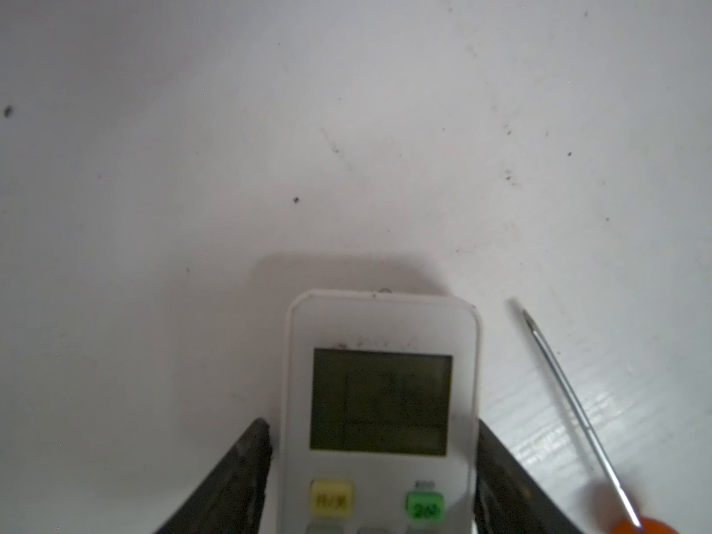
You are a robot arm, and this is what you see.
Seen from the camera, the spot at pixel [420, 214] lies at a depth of 94 millimetres.
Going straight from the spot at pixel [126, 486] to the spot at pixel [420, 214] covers 126 millimetres.
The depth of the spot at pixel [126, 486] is 102 millimetres.
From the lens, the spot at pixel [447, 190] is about 93 millimetres away.
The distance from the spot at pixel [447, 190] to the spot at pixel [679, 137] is 75 millimetres.
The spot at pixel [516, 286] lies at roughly 94 millimetres from the camera.
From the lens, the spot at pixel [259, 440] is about 88 millimetres away.
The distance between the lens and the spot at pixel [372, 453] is 81 millimetres.
